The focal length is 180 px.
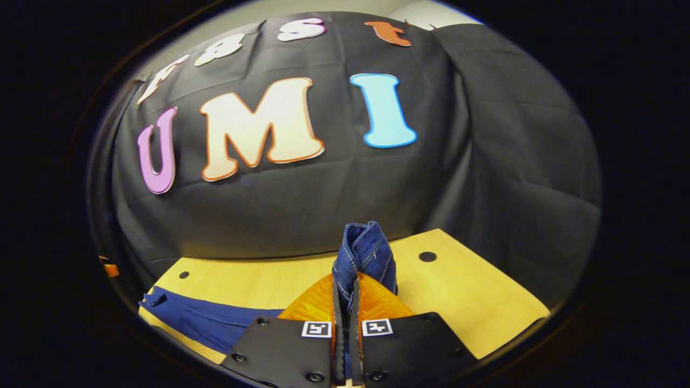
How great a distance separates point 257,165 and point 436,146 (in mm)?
570

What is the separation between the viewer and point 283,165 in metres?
0.429

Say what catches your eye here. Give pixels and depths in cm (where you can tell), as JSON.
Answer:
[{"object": "table", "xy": [474, 291]}, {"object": "bunched waist", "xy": [364, 250], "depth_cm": 14.7}, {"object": "legs", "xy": [205, 318]}]

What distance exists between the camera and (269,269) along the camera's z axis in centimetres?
46.7

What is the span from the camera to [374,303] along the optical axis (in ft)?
0.277

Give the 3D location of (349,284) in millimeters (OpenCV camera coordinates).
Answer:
(3, 74, 115)

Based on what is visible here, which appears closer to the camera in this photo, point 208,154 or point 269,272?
point 208,154

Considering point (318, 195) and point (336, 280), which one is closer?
point (336, 280)

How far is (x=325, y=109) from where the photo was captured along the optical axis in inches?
16.45

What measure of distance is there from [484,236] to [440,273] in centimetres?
46.7

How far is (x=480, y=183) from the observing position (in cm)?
58.6

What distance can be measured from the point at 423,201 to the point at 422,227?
0.402 ft

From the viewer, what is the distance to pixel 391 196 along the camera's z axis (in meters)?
0.514

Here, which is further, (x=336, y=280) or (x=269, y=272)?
(x=269, y=272)

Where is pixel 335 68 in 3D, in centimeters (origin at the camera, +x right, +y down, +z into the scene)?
(-3.1, -46.5, 39.2)

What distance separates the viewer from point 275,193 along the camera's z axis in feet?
1.460

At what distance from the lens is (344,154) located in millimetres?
453

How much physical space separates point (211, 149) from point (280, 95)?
268mm
